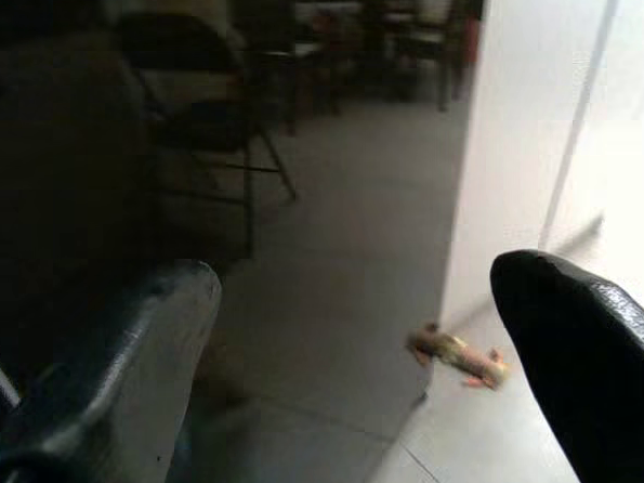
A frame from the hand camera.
Identify whichever of the point at 572,429 and the point at 485,122 lies farther from the camera.
the point at 485,122
Of the point at 456,451 and the point at 173,435, which one is farther from the camera?
the point at 456,451
Say the depth of the point at 169,324.
7 centimeters
Estimate the distance between the camera and the point at 514,273.
9 centimeters
